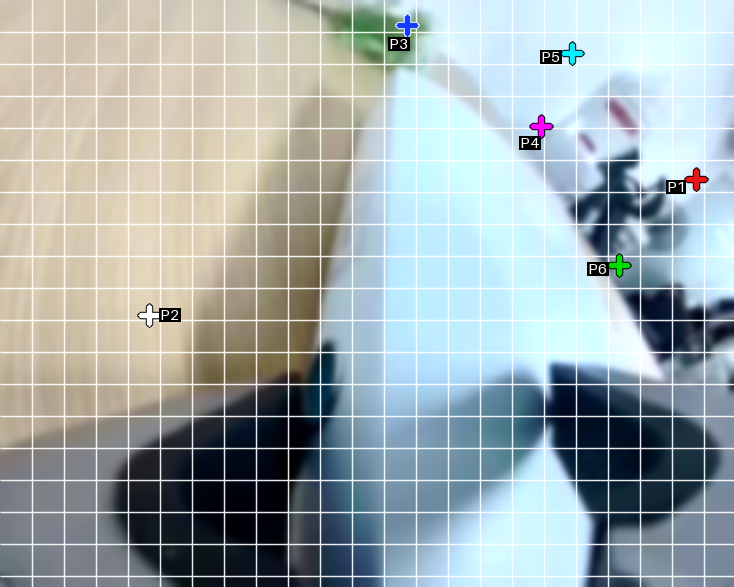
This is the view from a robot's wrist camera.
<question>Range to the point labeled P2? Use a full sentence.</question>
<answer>In camera coordinates, the point labeled P2 has a depth of 104 millimeters.</answer>
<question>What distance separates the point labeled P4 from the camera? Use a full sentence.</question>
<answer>The point labeled P4 is at a depth of 1012 millimeters.</answer>
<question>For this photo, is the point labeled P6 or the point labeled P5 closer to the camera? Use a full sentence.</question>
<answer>For the point labeled P6 versus the point labeled P5, closer to the camera is the point labeled P5.</answer>
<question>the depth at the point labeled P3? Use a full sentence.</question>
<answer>The point labeled P3 is at a depth of 289 millimeters.</answer>
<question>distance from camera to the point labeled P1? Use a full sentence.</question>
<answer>The distance between the lens and the point labeled P1 is 2275 millimeters.</answer>
